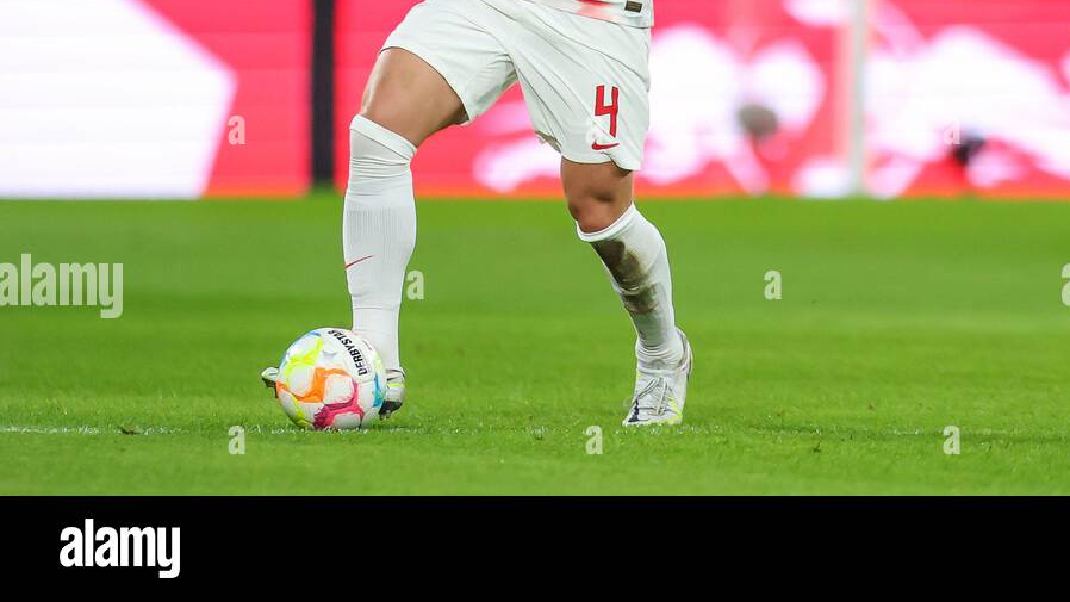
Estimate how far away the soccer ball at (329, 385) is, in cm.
539.5
